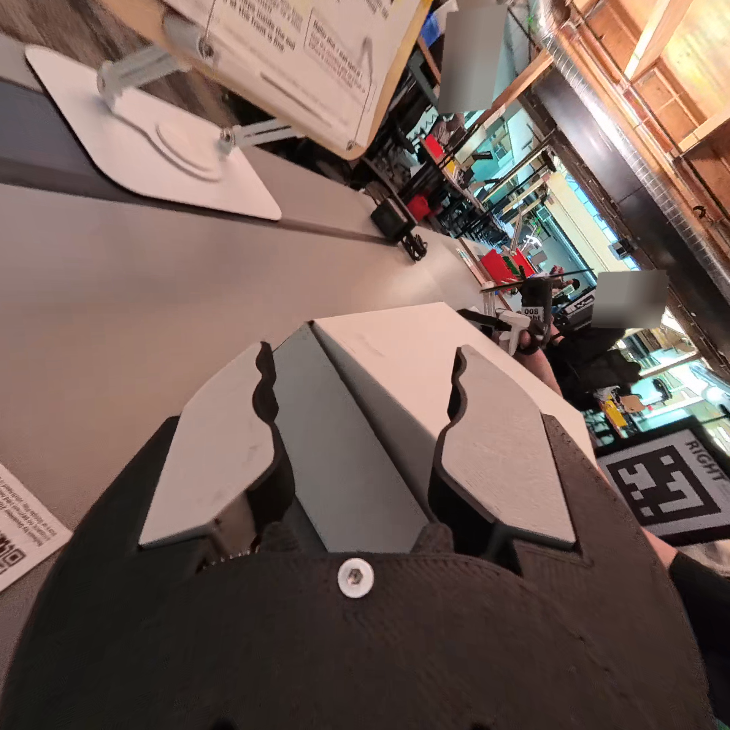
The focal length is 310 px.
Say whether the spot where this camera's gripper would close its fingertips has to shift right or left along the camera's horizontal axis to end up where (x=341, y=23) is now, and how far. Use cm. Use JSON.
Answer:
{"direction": "left", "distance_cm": 2.1}

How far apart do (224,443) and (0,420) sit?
6.36 inches

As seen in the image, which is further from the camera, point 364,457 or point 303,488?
point 303,488

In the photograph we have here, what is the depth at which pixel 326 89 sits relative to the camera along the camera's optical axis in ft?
1.017

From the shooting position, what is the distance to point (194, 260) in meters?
0.293

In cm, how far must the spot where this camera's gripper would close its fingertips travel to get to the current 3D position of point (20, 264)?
22.5

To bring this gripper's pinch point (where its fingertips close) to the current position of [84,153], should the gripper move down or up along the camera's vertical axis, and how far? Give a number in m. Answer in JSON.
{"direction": "up", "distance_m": 0.173}

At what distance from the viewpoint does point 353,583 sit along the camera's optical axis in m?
0.053

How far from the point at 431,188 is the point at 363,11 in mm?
4771

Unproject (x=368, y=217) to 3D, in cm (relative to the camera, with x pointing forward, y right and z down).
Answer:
(77.2, 1.0, -37.1)

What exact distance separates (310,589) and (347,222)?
2.215 ft

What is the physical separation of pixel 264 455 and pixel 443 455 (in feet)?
0.145

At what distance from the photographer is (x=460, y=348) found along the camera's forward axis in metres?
0.119

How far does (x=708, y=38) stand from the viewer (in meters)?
3.407

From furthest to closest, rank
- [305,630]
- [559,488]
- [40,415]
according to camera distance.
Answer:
[40,415], [559,488], [305,630]

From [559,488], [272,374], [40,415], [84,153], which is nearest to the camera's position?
[559,488]

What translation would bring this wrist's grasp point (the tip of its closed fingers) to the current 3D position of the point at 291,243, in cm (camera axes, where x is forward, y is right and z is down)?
(29.3, -10.4, -16.5)

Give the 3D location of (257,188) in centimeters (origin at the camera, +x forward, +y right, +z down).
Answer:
(43.8, -15.4, -25.3)

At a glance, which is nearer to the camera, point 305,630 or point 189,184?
point 305,630

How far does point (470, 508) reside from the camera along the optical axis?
64mm

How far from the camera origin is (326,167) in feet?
3.421

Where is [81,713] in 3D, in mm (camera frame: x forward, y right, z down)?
(38, -35, 43)

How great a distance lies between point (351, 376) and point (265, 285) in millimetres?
212

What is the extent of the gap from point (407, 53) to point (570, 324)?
2.020 m

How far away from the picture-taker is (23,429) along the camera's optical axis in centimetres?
15.5

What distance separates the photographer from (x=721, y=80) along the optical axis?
11.746 ft

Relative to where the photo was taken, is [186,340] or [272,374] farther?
[186,340]
